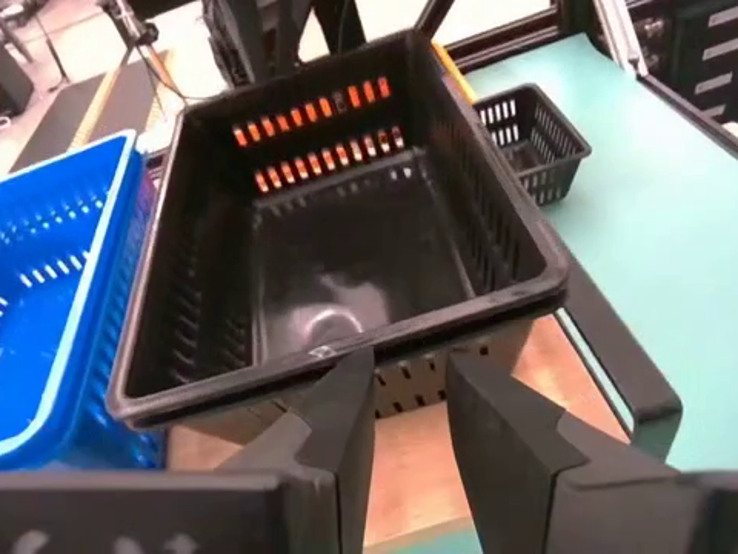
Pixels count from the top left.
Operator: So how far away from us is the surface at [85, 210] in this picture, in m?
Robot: 0.230
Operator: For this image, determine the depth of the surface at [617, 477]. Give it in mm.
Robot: 57
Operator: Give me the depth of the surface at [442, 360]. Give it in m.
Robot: 0.130
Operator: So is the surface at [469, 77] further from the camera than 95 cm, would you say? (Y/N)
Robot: N
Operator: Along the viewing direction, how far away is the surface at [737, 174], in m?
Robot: 0.379
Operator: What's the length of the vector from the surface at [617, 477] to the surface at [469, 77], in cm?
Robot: 58.4
